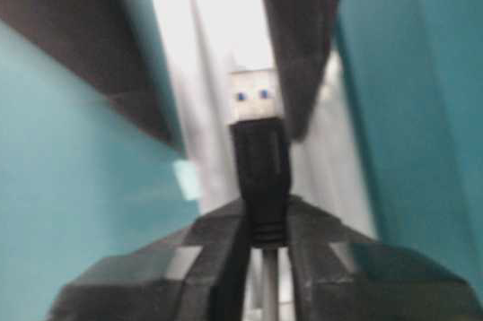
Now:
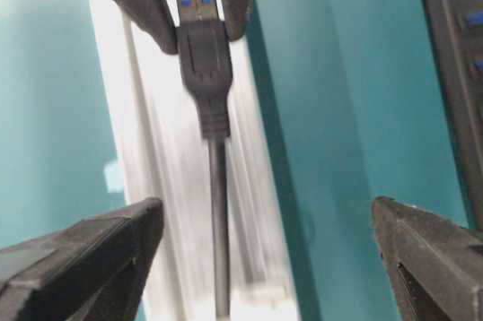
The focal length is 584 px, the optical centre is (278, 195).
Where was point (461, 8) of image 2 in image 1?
out of view
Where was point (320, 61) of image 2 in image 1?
out of view
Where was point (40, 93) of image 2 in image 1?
out of view
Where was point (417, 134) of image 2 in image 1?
out of view
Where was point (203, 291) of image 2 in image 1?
[230, 53]
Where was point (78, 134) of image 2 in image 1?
out of view
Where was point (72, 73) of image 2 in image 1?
out of view
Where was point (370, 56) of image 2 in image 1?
out of view
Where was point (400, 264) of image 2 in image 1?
on the gripper
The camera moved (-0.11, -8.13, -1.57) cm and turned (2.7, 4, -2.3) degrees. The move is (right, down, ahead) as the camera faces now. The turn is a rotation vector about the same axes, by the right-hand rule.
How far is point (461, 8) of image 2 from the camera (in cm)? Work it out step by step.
In image 1: out of view, so can't triangulate
Estimated depth ≈ 25.0 cm
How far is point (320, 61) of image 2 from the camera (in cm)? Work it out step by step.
In image 1: out of view, so can't triangulate
Estimated depth ≈ 26.7 cm
